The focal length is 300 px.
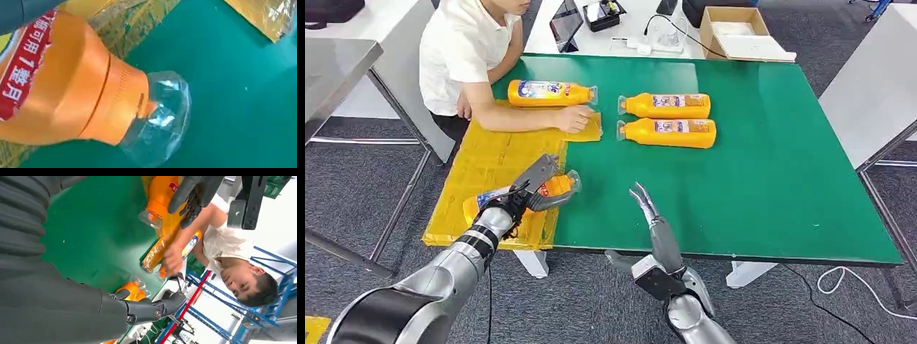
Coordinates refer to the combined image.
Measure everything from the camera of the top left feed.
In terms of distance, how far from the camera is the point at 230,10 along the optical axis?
0.33 meters

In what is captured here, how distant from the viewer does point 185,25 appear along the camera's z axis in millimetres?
294

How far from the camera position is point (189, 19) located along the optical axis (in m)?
0.30

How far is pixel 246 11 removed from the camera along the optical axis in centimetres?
33.0

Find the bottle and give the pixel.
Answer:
(78, 90)
